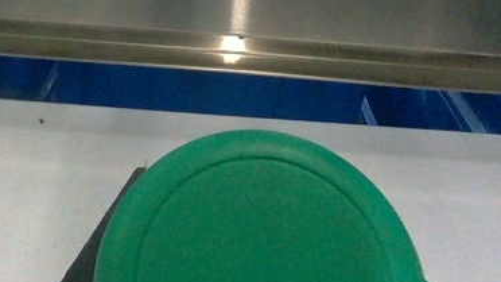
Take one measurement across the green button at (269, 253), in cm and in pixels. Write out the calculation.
Real span: about 3.9 cm
Opposite edges: (98, 253), (416, 253)
Apparent span = 416 - 98 = 318 px
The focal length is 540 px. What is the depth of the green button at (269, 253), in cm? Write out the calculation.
Depth = focal length * real span / apparent span = 540 * 3.9 / 318 = 6.6 cm
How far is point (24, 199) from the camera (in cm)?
39.8
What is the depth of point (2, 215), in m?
0.386
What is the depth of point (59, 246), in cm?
36.8
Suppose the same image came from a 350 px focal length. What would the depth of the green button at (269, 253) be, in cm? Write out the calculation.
Depth = focal length * real span / apparent span = 350 * 3.9 / 318 = 4.3 cm
